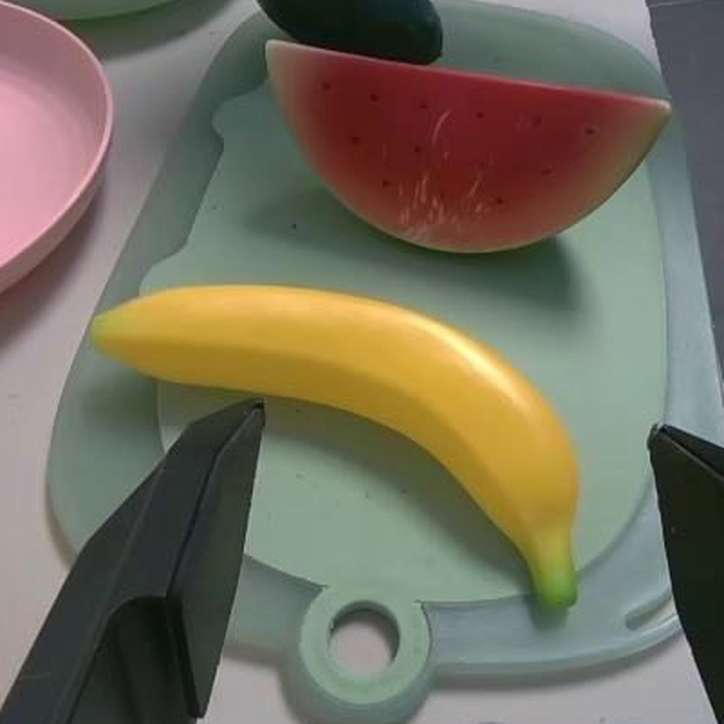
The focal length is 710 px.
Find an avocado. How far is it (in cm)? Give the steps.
Pixel: (343, 8)
Endpoints: (268, 14), (437, 14)
Size in the image = 437 - 268 = 169 px
Actual size ≈ 7.7 cm
Distance from the camera = focal length * actual size / size in the image = 710 * 7.7 / 169 = 32.3 cm
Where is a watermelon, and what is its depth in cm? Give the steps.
Pixel: (455, 161)
Endpoints: (292, 135), (621, 185)
Size in the image = sqrt((621 - 292)^2 + (185 - 135)^2) = 333 px
Actual size ≈ 12.1 cm
Distance from the camera = focal length * actual size / size in the image = 710 * 12.1 / 333 = 25.8 cm
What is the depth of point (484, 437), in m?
0.21
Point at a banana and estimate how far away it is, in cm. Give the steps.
Pixel: (390, 365)
Endpoints: (185, 287), (574, 508)
Size in the image = sqrt((574 - 185)^2 + (508 - 287)^2) = 447 px
Actual size ≈ 13.9 cm
Distance from the camera = focal length * actual size / size in the image = 710 * 13.9 / 447 = 22.1 cm
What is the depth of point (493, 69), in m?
0.35
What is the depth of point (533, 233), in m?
0.26
